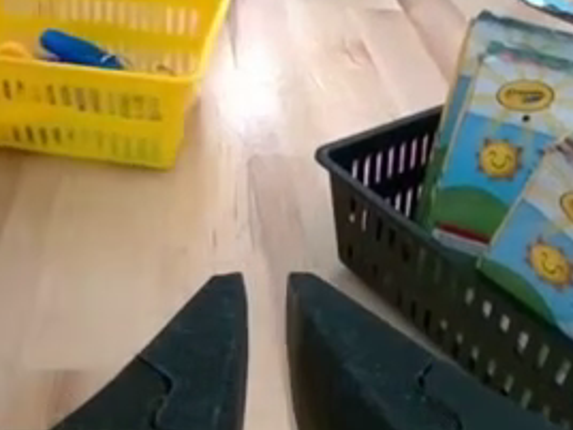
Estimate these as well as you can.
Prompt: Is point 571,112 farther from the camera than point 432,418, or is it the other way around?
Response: Point 571,112 lies farther out.

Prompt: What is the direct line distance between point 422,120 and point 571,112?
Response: I get 0.072 meters.

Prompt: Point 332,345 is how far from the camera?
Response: Point 332,345 sits about 0.081 meters away.

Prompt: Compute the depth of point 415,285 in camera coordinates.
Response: Depth: 0.253 meters.

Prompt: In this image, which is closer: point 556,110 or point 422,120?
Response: Point 556,110, by the look of it.

